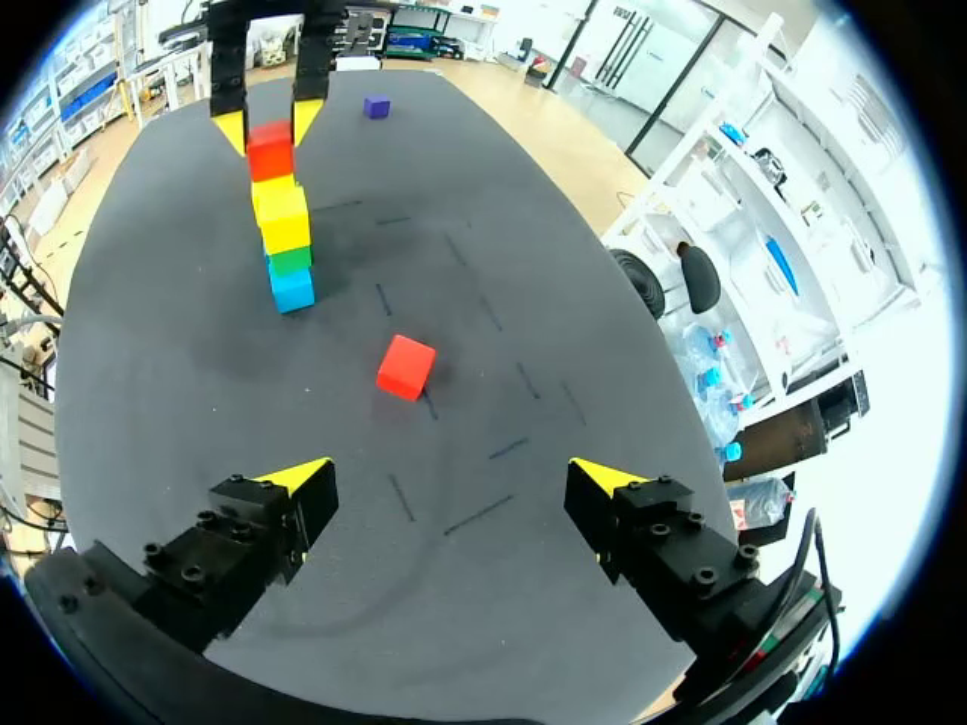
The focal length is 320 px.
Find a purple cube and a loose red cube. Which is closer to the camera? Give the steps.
Purple cube: pixel (378, 107), depth ~ 35.9 cm
Loose red cube: pixel (407, 369), depth ~ 20.3 cm
Depths: 20.3 < 35.9
Closer to the camera: loose red cube
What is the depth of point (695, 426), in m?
0.300
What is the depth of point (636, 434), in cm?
26.9
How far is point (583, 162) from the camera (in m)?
2.007
